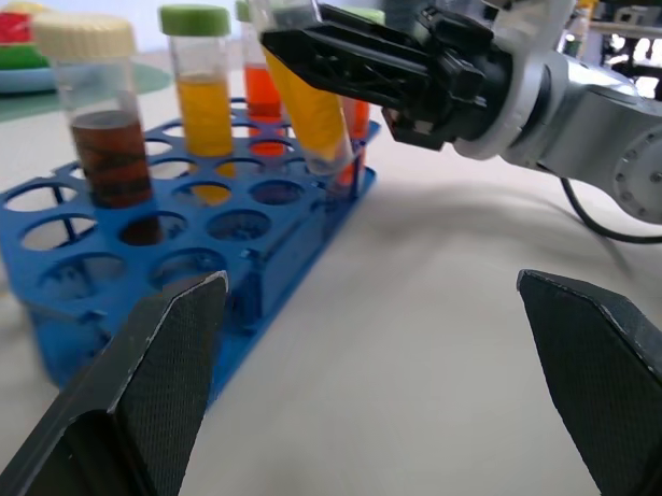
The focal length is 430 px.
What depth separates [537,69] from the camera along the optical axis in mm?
193

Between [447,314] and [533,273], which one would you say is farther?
[447,314]

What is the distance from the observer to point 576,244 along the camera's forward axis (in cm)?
27.1

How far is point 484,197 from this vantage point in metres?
0.320

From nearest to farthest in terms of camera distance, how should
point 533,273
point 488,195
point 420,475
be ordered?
point 533,273 → point 420,475 → point 488,195

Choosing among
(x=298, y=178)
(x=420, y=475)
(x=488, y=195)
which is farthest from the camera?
(x=488, y=195)

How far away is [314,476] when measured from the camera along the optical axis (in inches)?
5.51

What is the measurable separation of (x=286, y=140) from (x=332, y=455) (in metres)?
0.190

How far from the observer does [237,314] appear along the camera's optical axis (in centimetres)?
18.0

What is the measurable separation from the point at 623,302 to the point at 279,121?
26.5 cm

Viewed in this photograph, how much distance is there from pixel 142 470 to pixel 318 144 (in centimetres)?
18.0

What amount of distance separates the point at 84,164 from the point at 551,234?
27.3 centimetres

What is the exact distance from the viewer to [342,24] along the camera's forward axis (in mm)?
199

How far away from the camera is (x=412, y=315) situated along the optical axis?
0.208m

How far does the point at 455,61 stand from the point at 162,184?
151mm

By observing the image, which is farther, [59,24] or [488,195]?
[488,195]

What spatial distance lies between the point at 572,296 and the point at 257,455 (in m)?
0.115

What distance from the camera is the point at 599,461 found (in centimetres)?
7.3

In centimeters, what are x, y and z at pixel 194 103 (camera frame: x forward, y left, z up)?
(23.3, 7.5, 7.9)

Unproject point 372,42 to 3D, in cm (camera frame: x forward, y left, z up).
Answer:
(18.3, -1.8, 9.0)

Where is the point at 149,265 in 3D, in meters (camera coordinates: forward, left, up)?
(0.161, 0.069, -0.007)

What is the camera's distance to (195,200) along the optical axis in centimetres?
21.3

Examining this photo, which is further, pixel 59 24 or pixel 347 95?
pixel 347 95
